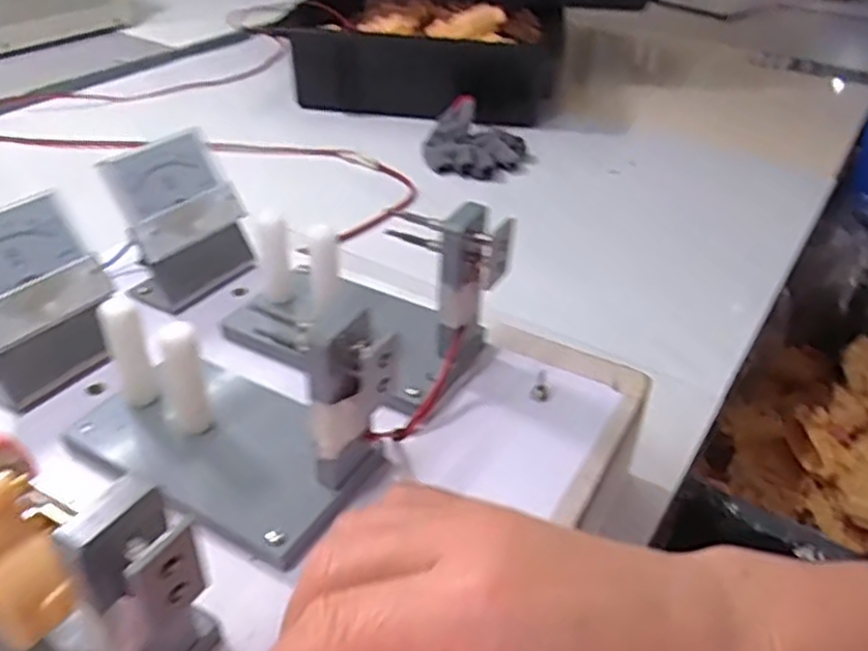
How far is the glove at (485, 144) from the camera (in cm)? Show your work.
Opposite edges: (446, 109), (519, 171)
Real size ≈ 9.6 cm
Apparent size = √((519 − 446)² + (171 − 109)²) = 96 px
Focal length ≈ 740 px
Distance from the camera = focal length × real size ÷ apparent size = 740 × 9.6 ÷ 96 = 74.0 cm
